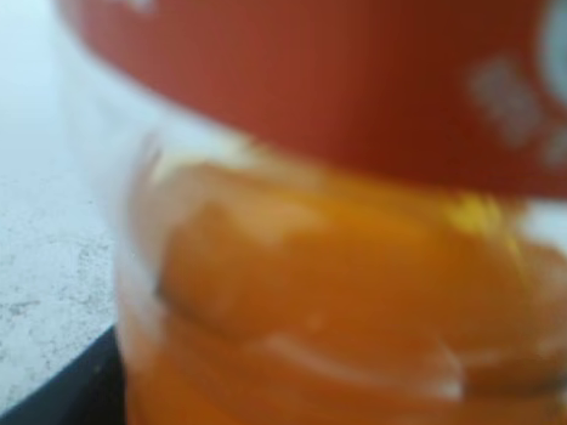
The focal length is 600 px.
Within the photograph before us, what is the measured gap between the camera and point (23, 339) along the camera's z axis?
0.438 ft

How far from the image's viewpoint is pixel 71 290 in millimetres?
145

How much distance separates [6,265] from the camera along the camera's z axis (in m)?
0.150

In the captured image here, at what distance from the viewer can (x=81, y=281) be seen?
0.484 feet

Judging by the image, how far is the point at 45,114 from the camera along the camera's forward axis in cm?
20.1

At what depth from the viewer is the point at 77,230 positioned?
0.528ft

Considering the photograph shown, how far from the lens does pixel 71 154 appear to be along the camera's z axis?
0.186 meters

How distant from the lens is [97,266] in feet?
0.497
